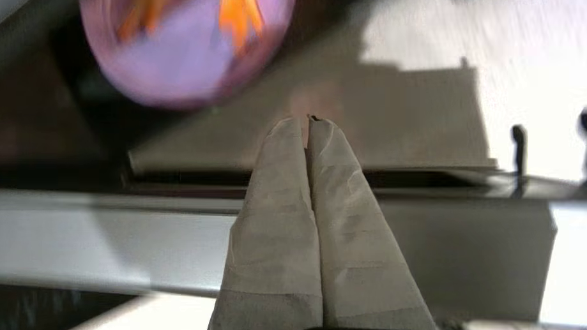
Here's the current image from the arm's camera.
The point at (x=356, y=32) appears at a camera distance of 385 millimeters.
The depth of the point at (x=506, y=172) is 378 millimeters.
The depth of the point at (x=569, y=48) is 349 millimeters.
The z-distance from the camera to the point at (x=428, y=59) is 373 millimeters.
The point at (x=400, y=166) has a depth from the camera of 387 millimeters.
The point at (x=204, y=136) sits 422 millimeters from the camera.
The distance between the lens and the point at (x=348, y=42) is 388 millimeters.
